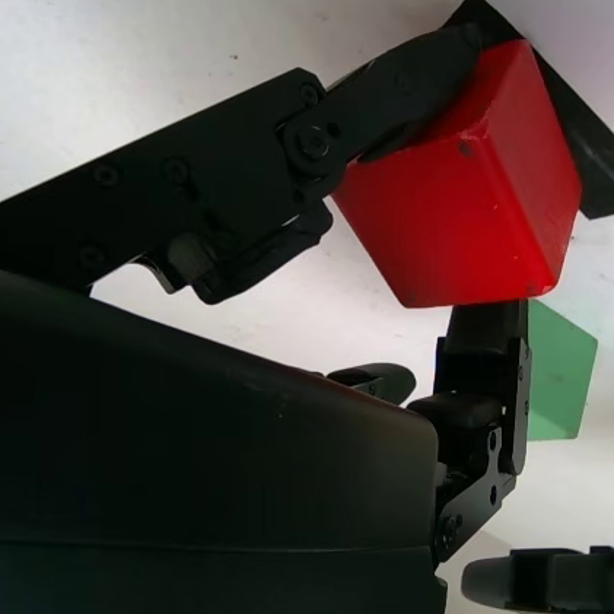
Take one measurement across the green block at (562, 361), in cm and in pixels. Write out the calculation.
Actual size ≈ 5.3 cm
Edge pixels: (562, 438), (563, 319)
Apparent size = √((563 - 562)² + (438 - 319)²) = 119 px
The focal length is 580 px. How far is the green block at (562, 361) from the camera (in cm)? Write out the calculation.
Depth = focal length · actual size / apparent size = 580 · 5.3 / 119 = 25.8 cm
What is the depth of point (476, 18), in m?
0.150
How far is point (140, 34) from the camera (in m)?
0.202
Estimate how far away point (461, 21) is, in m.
0.152
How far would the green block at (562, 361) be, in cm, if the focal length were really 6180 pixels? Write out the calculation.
Depth = focal length · actual size / apparent size = 6180 · 5.3 / 119 = 275.2 cm
